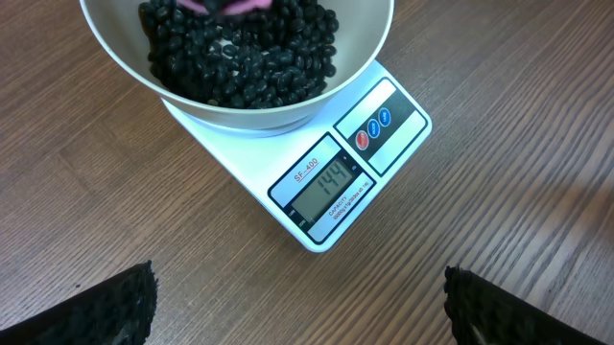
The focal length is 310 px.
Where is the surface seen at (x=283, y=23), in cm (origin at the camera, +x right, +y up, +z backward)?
(-1.7, 10.6, -21.9)

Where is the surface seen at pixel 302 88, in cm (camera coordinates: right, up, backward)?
(-0.4, 5.9, -21.8)

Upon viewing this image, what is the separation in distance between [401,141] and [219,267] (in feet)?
0.57

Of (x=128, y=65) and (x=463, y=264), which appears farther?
(x=463, y=264)

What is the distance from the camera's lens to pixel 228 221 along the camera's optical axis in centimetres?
23.7

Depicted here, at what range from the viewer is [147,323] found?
9.1cm

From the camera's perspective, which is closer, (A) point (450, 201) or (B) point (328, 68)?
(B) point (328, 68)

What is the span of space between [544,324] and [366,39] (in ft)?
0.57

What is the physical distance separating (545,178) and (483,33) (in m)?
0.16

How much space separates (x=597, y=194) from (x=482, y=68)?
6.47 inches

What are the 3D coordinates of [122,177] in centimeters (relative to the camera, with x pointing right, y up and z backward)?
(-13.9, -0.3, -23.2)

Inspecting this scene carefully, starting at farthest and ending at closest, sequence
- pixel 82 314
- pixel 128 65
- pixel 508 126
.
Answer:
pixel 508 126
pixel 128 65
pixel 82 314

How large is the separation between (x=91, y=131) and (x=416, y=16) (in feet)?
1.02

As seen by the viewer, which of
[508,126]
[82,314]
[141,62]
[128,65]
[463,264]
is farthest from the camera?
[508,126]

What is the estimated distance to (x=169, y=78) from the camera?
0.20 metres

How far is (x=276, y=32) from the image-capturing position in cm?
21.9

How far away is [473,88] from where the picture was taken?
0.989 ft

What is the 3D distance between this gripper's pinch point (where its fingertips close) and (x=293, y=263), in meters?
0.15

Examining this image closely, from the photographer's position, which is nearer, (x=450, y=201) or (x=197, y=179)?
(x=197, y=179)

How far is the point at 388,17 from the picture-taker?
176 mm

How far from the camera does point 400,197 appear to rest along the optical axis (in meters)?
0.26

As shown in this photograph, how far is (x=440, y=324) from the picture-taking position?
246 mm

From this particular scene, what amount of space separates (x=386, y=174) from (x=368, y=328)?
11.9 centimetres

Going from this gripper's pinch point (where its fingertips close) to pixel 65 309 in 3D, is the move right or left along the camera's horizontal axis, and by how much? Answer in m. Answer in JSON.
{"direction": "left", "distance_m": 0.050}

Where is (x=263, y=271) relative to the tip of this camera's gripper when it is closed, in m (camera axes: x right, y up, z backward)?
(-0.032, -0.040, -0.138)

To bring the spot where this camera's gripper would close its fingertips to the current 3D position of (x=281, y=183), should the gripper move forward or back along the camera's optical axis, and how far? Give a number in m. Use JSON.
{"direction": "forward", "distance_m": 0.133}

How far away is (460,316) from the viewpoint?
0.301ft
